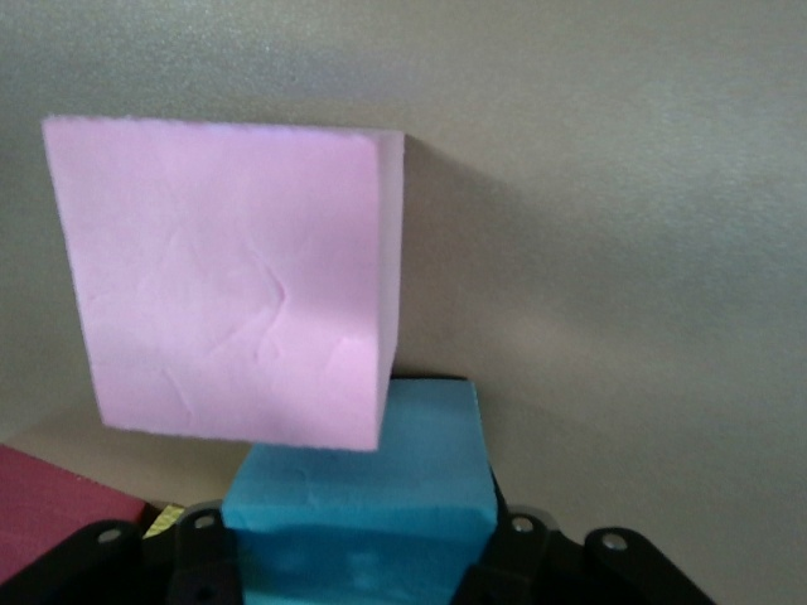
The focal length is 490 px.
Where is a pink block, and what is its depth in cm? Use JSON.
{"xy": [233, 277], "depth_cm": 9.0}
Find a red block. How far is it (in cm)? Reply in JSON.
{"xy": [51, 512], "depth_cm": 16.9}
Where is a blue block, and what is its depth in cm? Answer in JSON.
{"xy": [366, 479], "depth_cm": 11.6}
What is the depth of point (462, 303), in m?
0.150
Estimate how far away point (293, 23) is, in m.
0.129
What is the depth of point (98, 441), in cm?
17.9
